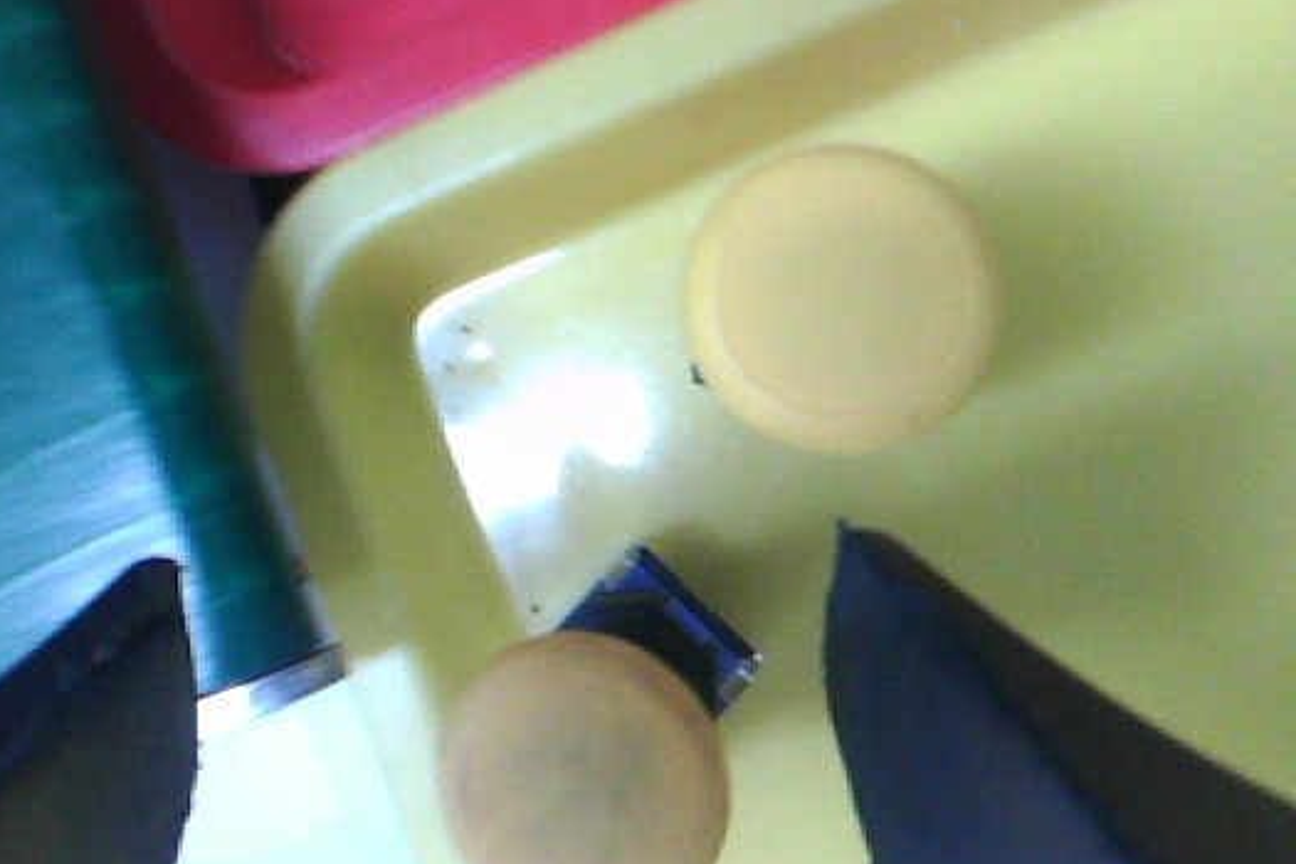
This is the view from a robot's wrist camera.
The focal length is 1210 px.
1. relative to the yellow button at (843, 285), is the yellow tray at (1057, 25) down or up in the photo
up
2. Direction check: does moving the yellow button at (843, 285) to the yellow tray at (1057, 25) mean going left or right in the image?
right
3. Hey, quick question: would the yellow button at (843, 285) be too wide for the gripper if the fingers open to 6 cm?
nope
4. Relative to the camera, is the yellow button at (843, 285) closer or farther than the yellow tray at (1057, 25)?
closer
